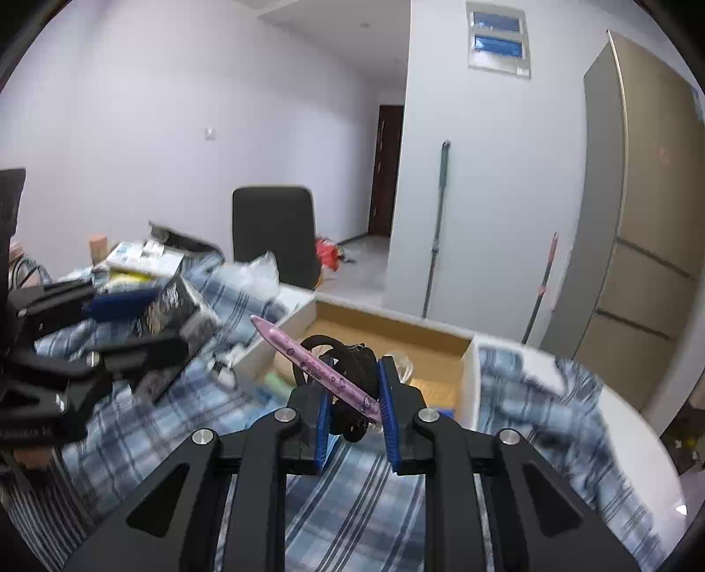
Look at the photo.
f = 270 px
[request] Now find how far the spot at <161, 307> is from the pink pen @ <317, 365>. Roughly is fine.
[reply] approx. 94 millimetres
[request] What's the distance to the open cardboard box @ <396, 328> from the camera position? Roughly is fine.
[reply] approx. 369 millimetres
[request] For this image, determine the depth of the pink pen @ <317, 365>. Roughly is fine.
[reply] approx. 106 millimetres
[request] How far away from the viewer does the spot at <249, 416> sit? Roughly is fine.
[reply] approx. 242 millimetres
[request] Based on this photo, what's the distance between the spot at <249, 416> and the open cardboard box @ <396, 328>? Roughly is fine.
[reply] approx. 224 millimetres
